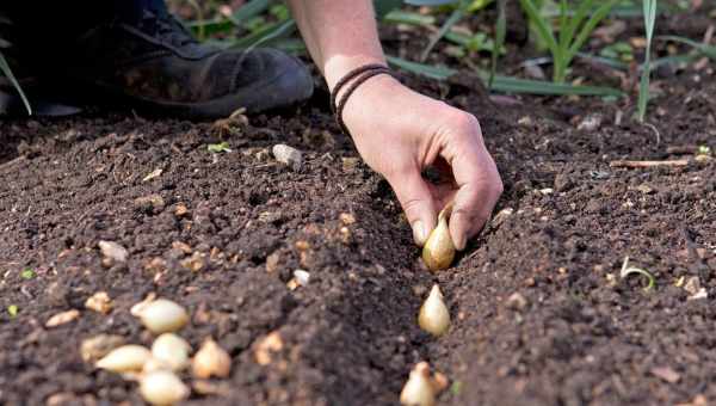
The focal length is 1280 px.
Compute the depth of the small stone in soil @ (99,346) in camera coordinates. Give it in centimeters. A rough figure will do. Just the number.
78
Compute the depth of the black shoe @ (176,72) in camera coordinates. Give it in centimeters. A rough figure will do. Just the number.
113
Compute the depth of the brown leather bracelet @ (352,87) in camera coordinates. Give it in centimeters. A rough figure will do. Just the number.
94
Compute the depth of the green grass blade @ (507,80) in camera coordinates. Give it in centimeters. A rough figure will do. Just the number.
123
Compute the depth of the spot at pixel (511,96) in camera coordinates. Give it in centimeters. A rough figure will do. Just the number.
126
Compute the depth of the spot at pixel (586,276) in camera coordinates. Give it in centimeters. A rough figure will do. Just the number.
85
